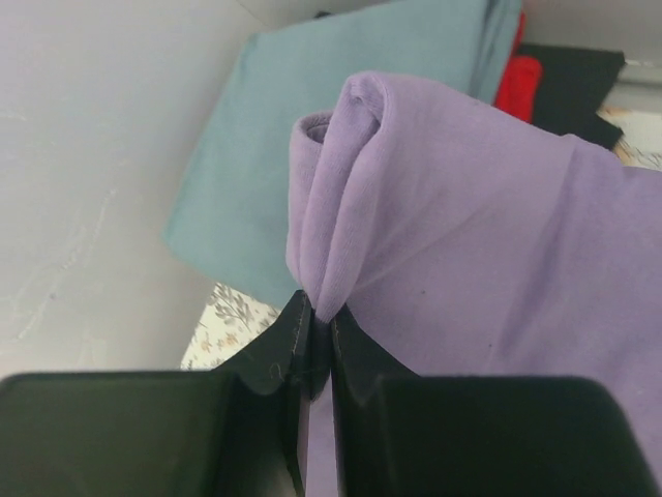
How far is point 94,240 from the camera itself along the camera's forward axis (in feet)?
1.273

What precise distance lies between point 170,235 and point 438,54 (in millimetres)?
268

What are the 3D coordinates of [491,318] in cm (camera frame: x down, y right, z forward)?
(2.5, 6.5, 15.6)

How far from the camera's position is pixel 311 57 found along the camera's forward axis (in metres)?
0.300

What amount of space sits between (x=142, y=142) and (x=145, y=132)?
0.033 feet

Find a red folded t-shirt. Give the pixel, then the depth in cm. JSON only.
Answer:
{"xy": [517, 81], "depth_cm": 22.7}

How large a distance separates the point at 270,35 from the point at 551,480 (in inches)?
15.28

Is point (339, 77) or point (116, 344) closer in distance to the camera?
point (339, 77)

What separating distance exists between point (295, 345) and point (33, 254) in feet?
1.194

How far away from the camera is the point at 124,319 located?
438 mm

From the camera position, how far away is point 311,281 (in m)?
0.118

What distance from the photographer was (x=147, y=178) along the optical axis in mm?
400

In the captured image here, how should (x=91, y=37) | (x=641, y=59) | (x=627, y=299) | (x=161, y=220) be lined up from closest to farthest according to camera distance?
1. (x=627, y=299)
2. (x=641, y=59)
3. (x=91, y=37)
4. (x=161, y=220)

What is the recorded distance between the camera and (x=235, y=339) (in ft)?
1.305

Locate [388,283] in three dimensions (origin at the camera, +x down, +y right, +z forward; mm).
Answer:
(10, 22, 138)

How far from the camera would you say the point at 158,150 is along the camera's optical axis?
397 millimetres

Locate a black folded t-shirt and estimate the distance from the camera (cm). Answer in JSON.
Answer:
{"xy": [574, 77], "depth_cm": 22.3}

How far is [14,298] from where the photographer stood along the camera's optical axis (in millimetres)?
359

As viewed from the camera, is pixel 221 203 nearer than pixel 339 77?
No
